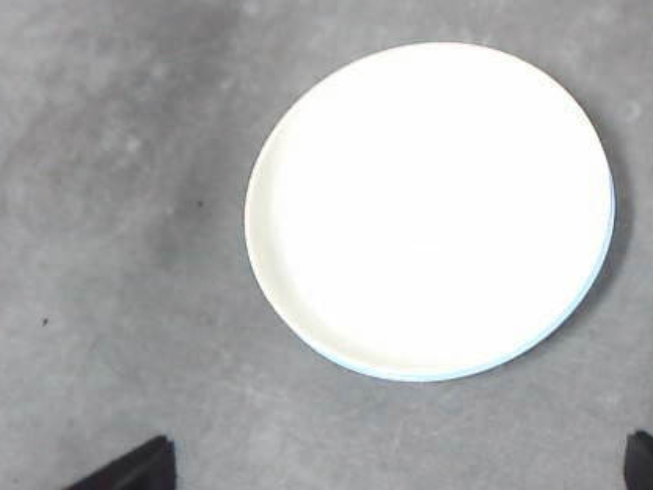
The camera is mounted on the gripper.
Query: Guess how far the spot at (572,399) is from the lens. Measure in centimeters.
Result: 34.3 cm.
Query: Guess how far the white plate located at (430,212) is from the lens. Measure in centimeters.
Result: 41.7 cm.
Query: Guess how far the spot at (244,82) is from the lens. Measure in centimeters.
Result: 51.9 cm.
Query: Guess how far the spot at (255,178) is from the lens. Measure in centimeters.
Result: 44.1 cm.
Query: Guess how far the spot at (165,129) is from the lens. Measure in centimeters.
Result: 51.7 cm.
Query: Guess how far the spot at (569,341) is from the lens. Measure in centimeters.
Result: 35.8 cm.
